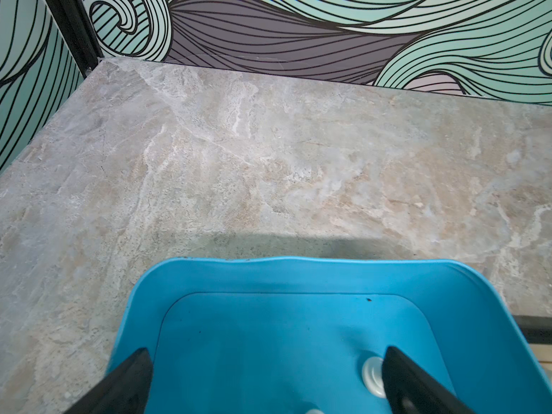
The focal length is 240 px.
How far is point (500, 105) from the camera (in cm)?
36.0
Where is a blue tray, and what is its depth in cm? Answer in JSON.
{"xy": [260, 335], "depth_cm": 15.4}
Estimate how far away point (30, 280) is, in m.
0.165
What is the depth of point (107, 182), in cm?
21.8
